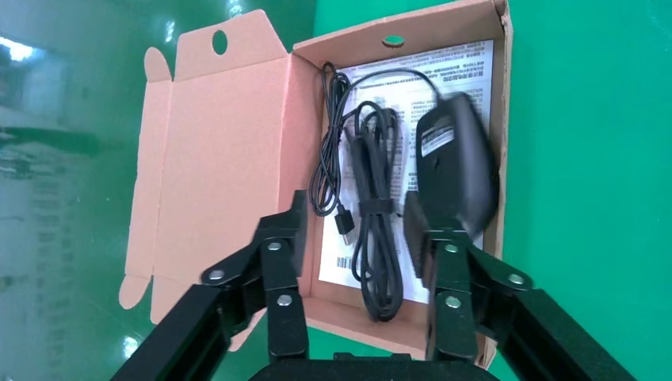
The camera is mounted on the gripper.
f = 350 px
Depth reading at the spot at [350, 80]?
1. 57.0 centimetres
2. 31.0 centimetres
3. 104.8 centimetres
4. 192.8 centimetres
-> 2
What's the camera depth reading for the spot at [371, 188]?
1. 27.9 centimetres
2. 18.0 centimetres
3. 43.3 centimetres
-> 1
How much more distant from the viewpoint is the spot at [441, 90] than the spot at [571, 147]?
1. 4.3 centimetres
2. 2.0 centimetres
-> 1
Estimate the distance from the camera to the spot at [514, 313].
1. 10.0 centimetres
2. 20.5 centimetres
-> 1
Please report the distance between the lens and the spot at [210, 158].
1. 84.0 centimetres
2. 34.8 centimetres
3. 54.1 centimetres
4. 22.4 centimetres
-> 2
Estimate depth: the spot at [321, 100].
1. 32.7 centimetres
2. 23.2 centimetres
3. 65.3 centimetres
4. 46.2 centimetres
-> 1
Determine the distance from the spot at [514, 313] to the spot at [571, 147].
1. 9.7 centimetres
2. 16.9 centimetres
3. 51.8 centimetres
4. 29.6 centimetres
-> 2
